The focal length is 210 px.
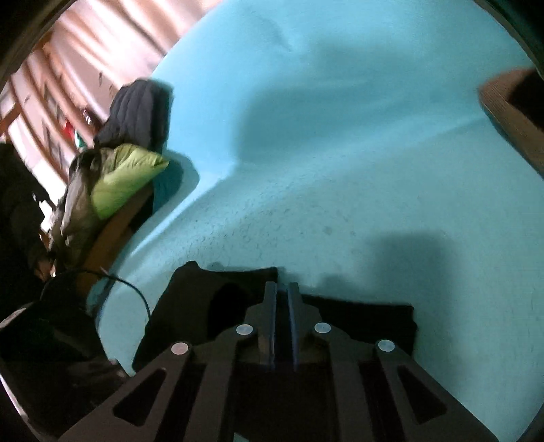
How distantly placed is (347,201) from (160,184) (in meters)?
0.761

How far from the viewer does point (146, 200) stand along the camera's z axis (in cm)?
73.1

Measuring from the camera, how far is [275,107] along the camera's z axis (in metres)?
0.403

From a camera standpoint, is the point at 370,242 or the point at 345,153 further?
the point at 345,153

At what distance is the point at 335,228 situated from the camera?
0.228m

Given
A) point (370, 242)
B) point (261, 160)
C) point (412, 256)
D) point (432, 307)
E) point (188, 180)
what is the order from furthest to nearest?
point (188, 180), point (261, 160), point (370, 242), point (412, 256), point (432, 307)

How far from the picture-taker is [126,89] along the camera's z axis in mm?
537

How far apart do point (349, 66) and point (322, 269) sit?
1.217 ft

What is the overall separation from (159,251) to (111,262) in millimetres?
412

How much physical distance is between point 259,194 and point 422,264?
292 millimetres

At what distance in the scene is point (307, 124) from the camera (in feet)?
1.316

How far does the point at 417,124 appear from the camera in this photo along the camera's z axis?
281 mm

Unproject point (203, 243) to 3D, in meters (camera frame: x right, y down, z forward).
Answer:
(-0.125, 0.016, 0.348)

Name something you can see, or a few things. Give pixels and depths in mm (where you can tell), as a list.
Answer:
- pants [210, 305]
- green pillow [125, 176]: 538 mm

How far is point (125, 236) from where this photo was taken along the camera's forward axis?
675mm

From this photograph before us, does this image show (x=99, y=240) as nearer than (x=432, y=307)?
No

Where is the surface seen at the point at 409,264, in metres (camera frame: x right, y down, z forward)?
(0.117, 0.026, 0.155)

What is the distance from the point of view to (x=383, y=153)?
0.282 m
